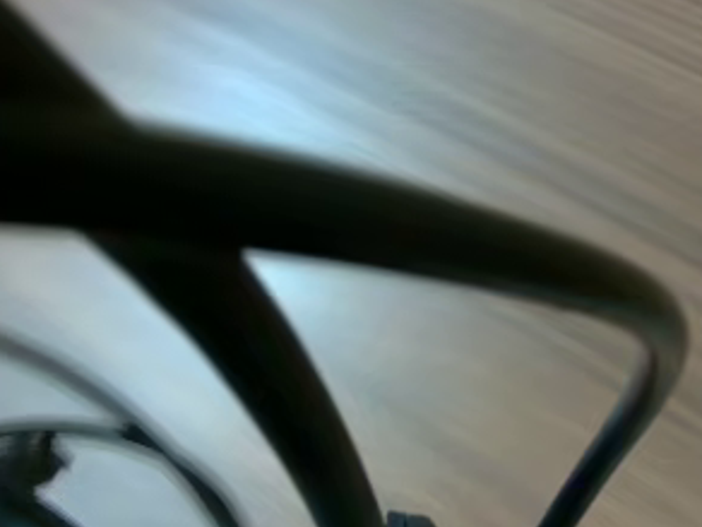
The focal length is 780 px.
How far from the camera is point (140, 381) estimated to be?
294 millimetres

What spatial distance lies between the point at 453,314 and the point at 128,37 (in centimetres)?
18.8

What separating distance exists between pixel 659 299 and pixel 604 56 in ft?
0.311

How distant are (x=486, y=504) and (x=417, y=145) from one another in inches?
5.18

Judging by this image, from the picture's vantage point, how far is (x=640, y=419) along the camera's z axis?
250 mm

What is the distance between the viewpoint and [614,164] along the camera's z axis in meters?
0.276

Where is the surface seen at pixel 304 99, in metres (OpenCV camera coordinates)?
(-0.018, -0.065, 0.312)

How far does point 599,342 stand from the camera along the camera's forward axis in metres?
0.259

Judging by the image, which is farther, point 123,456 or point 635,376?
point 123,456

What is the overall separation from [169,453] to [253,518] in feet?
0.130

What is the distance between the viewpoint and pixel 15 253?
322mm

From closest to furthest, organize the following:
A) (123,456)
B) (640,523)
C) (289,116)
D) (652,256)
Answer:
(640,523) → (652,256) → (123,456) → (289,116)

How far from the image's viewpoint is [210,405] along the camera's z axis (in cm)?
28.5

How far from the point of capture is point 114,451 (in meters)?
0.288

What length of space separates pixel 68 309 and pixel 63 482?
6.6cm

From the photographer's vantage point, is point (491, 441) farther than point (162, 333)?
No

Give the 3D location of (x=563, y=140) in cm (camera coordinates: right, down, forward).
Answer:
(7.8, -4.5, 28.3)

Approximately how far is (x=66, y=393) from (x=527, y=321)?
17.4cm

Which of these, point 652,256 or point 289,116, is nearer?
point 652,256

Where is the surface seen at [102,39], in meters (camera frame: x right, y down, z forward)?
(-0.108, -0.097, 0.344)

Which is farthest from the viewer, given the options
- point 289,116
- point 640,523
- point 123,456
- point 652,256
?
point 289,116

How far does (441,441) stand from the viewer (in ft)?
0.861

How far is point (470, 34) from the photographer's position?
0.997 ft
